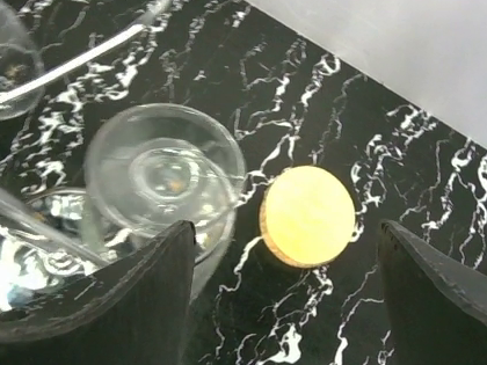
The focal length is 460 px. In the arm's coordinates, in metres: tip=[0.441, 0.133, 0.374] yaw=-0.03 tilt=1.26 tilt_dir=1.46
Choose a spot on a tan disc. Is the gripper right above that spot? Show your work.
Tan disc: at (306, 213)
Going straight down, the gripper lands at: (206, 314)
Error right in the picture ≈ 0.098 m
Error up in the picture ≈ 0.103 m
Picture right, in the arm's axes = (cos(yaw), sin(yaw)) = (cos(-0.03), sin(-0.03)) = (1.000, -0.030)
Picture up, in the arm's axes = (-sin(yaw), cos(yaw)) = (0.030, 1.000)
Move = error right × picture right + error up × picture up = 0.098 × (1.000, -0.030) + 0.103 × (0.030, 1.000) = (0.101, 0.100) m
Goal = tip + move = (0.441, 0.133) + (0.101, 0.100) = (0.542, 0.233) m
Distance to move = √(0.101² + 0.100²) = 0.142 m
Lined up (within 0.02 m)? 0.142 ≥ 0.02, so no
